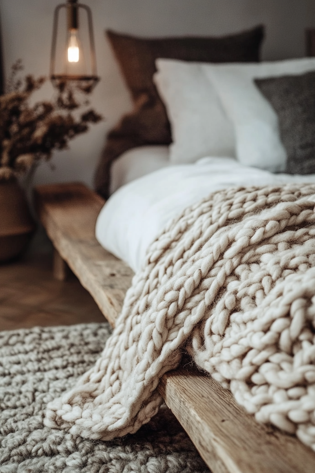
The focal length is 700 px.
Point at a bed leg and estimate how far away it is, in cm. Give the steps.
Position in the image: (59, 267)
Opposite edges: (55, 247), (63, 280)
Size in pixels = √((63 - 55)² + (280 - 247)²) = 34 px
True size ≈ 11.8 cm
Depth = focal length × true size / size in pixels = 700 × 11.8 / 34 = 242.9 cm
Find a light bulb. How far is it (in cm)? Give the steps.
Position in the image: (73, 46)
Opposite edges: (73, 62), (74, 28)
Size in pixels = √((74 - 73)² + (62 - 28)²) = 34 px
True size ≈ 11.9 cm
Depth = focal length × true size / size in pixels = 700 × 11.9 / 34 = 245.0 cm
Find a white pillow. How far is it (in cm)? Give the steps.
Position in the image: (193, 112)
Opposite edges: (168, 59), (211, 155)
Size in pixels = √((211 - 168)² + (155 - 59)²) = 105 px
True size ≈ 34.9 cm
Depth = focal length × true size / size in pixels = 700 × 34.9 / 105 = 232.7 cm
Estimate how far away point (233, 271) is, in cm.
143.8
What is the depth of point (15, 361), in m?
1.846
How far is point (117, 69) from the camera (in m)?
2.809
